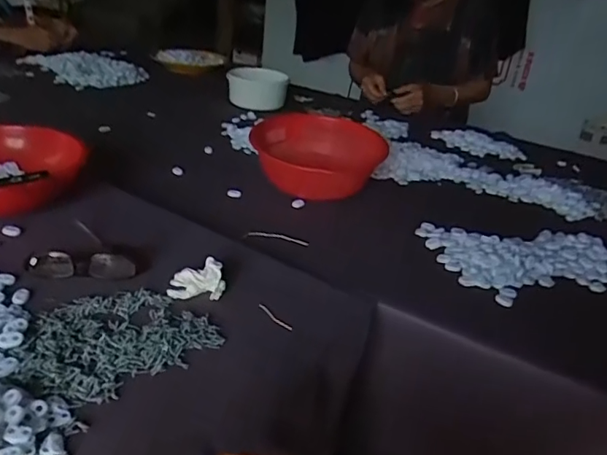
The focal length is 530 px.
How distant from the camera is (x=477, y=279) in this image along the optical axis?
719 mm

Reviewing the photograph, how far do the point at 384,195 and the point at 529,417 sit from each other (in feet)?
1.533

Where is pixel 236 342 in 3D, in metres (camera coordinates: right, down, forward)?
(-0.071, 0.121, 0.555)

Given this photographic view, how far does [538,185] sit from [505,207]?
0.091 meters

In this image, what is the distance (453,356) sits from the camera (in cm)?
63.3

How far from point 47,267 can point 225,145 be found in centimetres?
57.5

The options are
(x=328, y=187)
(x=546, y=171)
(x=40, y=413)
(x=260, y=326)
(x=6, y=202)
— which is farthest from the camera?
(x=546, y=171)

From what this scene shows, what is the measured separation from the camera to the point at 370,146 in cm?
98.4

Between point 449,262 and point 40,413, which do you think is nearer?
point 40,413

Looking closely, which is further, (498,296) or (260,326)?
(498,296)

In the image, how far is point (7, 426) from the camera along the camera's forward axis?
0.414m

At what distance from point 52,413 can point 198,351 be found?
0.142m

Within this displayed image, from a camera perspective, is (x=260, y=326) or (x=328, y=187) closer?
(x=260, y=326)

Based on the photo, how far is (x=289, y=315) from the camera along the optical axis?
60.7cm

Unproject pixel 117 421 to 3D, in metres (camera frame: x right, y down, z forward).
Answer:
(-0.157, 0.164, 0.447)

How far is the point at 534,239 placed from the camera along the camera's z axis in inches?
32.86

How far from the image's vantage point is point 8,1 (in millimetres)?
1586

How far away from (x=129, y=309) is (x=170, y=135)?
2.272 feet

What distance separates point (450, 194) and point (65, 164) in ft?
2.243

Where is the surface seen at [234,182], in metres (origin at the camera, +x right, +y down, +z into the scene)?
(-0.119, -0.078, 0.916)

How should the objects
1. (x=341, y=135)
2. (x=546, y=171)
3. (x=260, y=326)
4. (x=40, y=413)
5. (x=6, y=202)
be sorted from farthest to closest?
(x=546, y=171), (x=341, y=135), (x=6, y=202), (x=260, y=326), (x=40, y=413)

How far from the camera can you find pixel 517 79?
2602mm

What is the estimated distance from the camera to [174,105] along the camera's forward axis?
127.5 centimetres
